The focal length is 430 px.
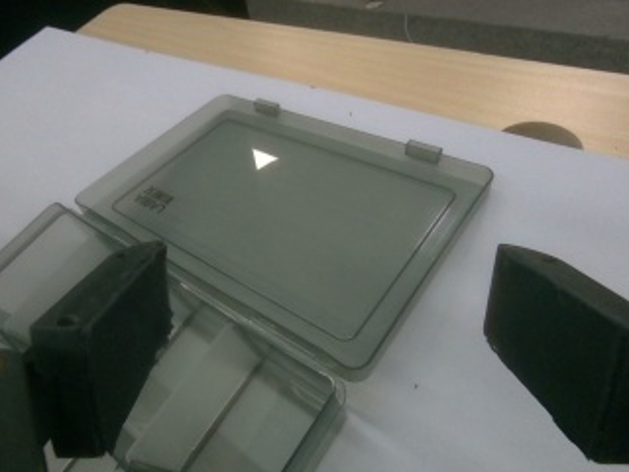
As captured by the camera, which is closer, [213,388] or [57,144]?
[213,388]

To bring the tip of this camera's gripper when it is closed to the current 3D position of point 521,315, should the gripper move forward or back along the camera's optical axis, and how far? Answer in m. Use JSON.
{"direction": "back", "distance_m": 0.025}

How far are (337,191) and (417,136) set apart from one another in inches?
2.46

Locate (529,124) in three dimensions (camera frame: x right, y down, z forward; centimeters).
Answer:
(13.7, -7.1, 28.1)

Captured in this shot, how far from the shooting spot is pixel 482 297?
0.655ft

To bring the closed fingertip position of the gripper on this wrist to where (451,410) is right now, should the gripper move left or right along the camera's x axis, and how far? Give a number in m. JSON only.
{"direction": "right", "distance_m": 0.053}

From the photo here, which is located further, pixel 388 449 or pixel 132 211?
pixel 132 211

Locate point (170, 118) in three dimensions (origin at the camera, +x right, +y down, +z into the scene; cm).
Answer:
(-11.5, -9.3, 33.3)

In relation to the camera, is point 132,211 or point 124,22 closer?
point 132,211

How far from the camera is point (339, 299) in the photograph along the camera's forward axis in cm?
21.3

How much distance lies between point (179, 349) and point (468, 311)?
14.0cm

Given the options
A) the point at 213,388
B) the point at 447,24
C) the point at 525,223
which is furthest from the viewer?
the point at 447,24

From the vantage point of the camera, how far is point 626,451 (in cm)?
7.0

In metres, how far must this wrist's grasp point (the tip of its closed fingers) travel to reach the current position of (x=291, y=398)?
0.099

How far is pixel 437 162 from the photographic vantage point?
0.250 meters

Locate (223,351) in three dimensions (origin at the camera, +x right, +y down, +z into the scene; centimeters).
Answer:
(-3.6, 4.5, 16.6)

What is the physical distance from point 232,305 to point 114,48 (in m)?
0.346

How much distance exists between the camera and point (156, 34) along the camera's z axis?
472 millimetres

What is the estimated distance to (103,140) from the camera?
0.333 m

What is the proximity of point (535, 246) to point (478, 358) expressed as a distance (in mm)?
63

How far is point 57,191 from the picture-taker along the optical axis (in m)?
0.307

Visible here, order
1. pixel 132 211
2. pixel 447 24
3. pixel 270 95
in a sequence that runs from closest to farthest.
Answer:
pixel 132 211, pixel 270 95, pixel 447 24

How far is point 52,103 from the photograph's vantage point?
0.385 meters

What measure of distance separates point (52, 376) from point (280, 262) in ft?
0.565

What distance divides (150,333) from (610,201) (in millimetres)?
223

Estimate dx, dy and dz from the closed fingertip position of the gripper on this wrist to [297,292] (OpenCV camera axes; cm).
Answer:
(-1.1, 2.2, 10.6)

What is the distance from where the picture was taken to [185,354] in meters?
0.209
